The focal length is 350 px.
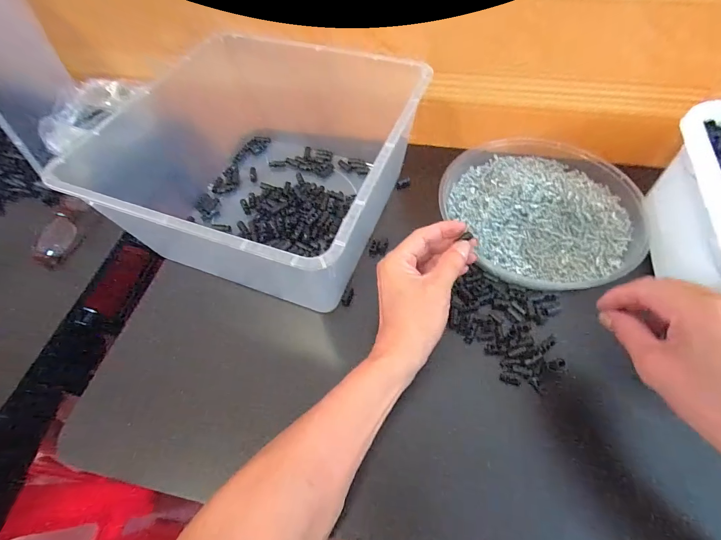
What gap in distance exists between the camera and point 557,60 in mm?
437

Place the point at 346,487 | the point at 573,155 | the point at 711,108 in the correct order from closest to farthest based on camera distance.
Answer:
the point at 346,487 → the point at 711,108 → the point at 573,155

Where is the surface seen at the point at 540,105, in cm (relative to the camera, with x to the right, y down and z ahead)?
(24.8, -22.7, 48.3)

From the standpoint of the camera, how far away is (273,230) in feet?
1.469

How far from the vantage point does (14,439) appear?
51.9 centimetres

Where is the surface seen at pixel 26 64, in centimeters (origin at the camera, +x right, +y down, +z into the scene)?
(-46.7, -28.7, 48.9)

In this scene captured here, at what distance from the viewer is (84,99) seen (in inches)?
20.71

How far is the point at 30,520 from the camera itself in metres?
0.634

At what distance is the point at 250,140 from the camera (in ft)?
1.797

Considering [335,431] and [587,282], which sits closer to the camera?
[335,431]

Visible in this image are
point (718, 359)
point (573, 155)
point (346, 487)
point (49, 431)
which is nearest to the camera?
point (718, 359)

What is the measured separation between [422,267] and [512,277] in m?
0.118

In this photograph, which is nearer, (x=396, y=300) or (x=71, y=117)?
(x=396, y=300)

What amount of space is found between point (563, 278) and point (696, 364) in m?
0.173

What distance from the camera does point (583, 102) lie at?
464 mm

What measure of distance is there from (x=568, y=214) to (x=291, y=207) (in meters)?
0.338

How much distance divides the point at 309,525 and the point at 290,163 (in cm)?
44.6

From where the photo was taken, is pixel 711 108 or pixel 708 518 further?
pixel 711 108

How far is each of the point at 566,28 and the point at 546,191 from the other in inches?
7.42

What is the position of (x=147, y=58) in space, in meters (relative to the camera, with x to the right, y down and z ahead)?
(-0.331, -0.330, 0.544)

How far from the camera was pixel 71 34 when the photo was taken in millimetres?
512

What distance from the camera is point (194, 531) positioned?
0.237m
